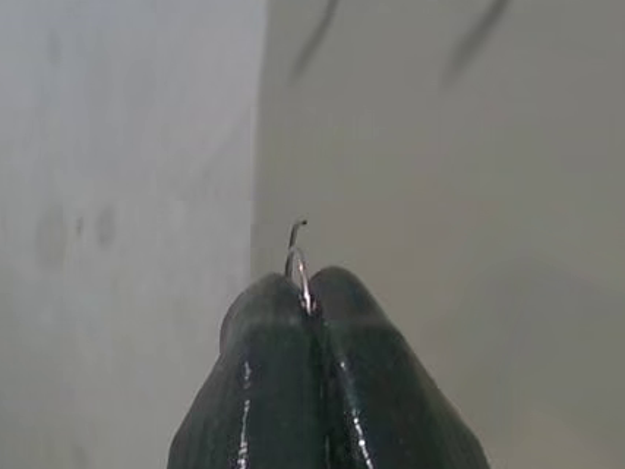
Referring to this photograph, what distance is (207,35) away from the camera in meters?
0.263

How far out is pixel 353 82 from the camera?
0.198m

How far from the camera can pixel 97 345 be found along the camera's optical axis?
396 millimetres

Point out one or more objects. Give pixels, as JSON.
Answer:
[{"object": "thin metal ring", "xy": [296, 260]}]

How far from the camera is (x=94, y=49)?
0.355m

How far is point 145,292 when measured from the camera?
332 mm

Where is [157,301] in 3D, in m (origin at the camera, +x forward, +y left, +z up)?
(0.322, 0.086, -0.037)

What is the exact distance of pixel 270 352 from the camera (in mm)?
71

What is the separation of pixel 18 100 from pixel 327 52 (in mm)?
366

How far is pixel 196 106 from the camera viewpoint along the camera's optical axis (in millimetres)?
275

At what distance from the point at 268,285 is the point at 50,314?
436mm

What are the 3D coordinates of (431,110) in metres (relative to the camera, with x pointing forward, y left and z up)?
(0.176, -0.033, 0.035)

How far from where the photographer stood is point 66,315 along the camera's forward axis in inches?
17.18

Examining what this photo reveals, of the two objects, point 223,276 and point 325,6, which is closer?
point 325,6

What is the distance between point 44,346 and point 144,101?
27.8 cm

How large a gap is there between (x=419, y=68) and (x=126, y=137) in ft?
0.679

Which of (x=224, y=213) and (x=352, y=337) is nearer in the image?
(x=352, y=337)

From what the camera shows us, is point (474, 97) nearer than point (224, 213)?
Yes
